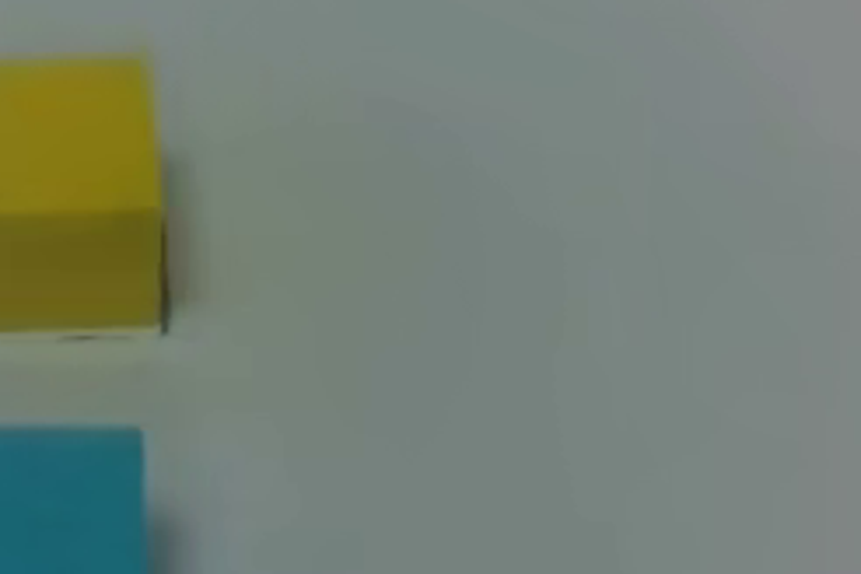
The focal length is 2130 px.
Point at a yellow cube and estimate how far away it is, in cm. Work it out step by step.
Pixel: (61, 187)
Opposite edges: (59, 61), (59, 330)
Size in pixels = 330 - 61 = 269 px
Physical size ≈ 5.4 cm
Distance from the camera = focal length * physical size / size in pixels = 2130 * 5.4 / 269 = 42.8 cm
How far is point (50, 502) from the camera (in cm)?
36.8
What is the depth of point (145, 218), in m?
0.407
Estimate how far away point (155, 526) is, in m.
0.407
